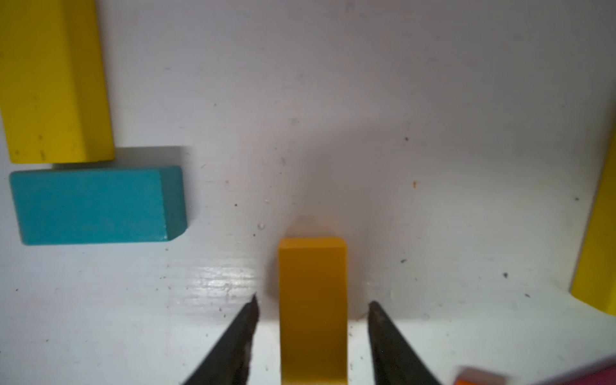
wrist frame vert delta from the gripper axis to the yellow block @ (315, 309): up by 1.3 cm
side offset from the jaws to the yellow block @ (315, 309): right by 0.3 cm
